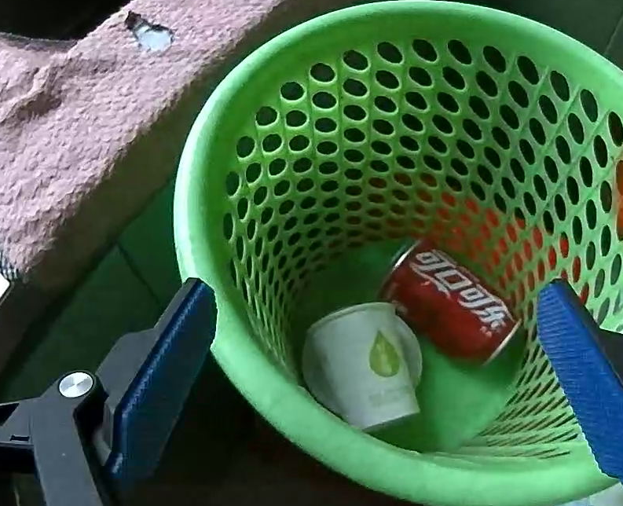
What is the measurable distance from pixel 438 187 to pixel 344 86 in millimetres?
130

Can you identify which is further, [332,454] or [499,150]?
[499,150]

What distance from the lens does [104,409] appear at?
78mm

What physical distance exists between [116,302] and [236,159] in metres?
0.132

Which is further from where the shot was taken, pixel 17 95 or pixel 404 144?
pixel 404 144

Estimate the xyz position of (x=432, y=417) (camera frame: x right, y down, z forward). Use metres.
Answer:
(0.090, 0.132, 0.358)

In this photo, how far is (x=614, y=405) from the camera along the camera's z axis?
74 mm

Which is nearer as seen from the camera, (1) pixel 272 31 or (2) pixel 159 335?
(2) pixel 159 335

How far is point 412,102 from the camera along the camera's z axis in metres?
0.311

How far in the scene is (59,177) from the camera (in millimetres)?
225

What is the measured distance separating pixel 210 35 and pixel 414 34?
5.05 inches

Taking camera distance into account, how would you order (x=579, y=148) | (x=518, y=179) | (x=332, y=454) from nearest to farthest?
1. (x=332, y=454)
2. (x=579, y=148)
3. (x=518, y=179)

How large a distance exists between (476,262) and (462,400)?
0.120m

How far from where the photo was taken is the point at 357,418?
0.330m

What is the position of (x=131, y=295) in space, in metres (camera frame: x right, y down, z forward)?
(-0.116, 0.031, 0.300)

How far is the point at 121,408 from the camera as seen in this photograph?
0.259 ft

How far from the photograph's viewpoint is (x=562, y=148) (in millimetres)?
292

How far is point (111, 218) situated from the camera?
248 millimetres

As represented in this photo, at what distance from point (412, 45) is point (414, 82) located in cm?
2.7

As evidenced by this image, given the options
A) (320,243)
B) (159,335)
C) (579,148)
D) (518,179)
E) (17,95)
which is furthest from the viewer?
(320,243)

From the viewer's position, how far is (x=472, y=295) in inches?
14.52

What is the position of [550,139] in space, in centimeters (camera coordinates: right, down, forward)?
(16.0, -7.3, 29.2)

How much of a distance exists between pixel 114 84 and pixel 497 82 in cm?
24.3
